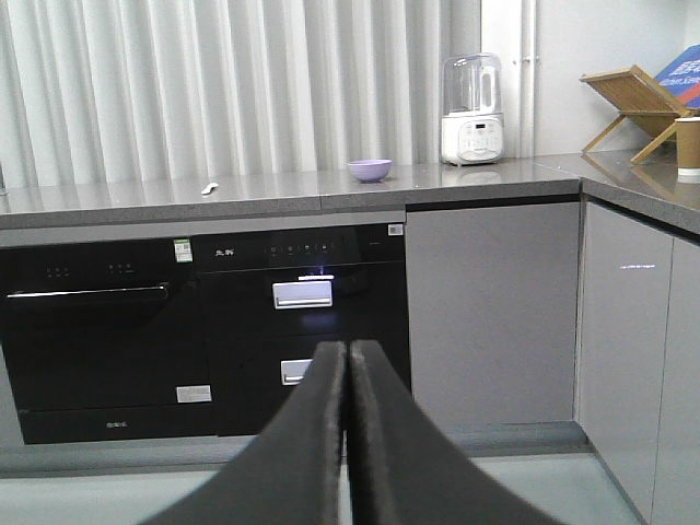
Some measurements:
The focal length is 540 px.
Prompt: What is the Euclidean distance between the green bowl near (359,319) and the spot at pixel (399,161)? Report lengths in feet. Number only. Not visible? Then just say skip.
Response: skip

Prompt: The spot at pixel (43,184) is how far from the camera? Report lengths in feet. Number only.
Response: 6.9

Prompt: Estimate depth: the spot at pixel (58,310). Report lengths in feet. Number only.
Response: 5.0

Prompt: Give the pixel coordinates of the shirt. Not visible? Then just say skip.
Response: skip

Prompt: is there a bowl here
Response: yep

